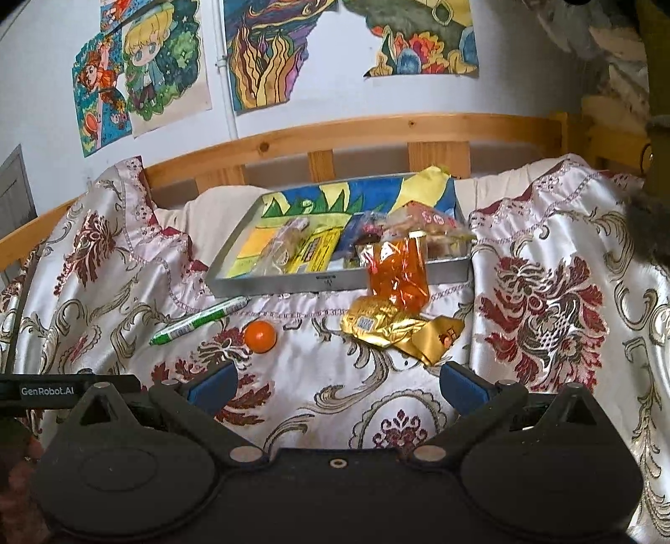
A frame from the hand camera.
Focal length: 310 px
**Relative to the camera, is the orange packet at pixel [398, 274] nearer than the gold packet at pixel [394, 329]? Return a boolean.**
False

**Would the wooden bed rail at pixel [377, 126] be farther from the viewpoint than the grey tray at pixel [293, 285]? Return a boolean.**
True

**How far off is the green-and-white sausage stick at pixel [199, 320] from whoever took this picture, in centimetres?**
37

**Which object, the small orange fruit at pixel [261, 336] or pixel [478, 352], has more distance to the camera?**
small orange fruit at pixel [261, 336]

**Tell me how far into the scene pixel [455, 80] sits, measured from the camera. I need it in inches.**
19

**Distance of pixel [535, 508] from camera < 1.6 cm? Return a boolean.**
False

